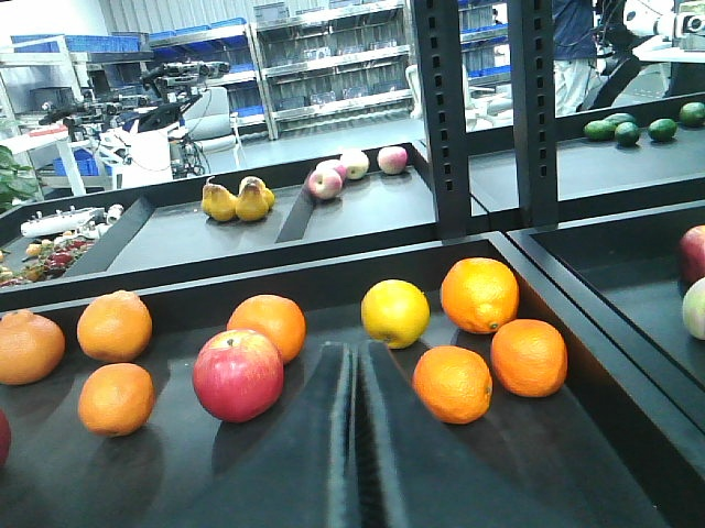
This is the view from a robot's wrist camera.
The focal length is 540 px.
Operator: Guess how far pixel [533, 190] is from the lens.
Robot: 31.4 inches
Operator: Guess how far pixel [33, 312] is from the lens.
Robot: 31.7 inches
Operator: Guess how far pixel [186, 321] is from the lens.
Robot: 32.3 inches
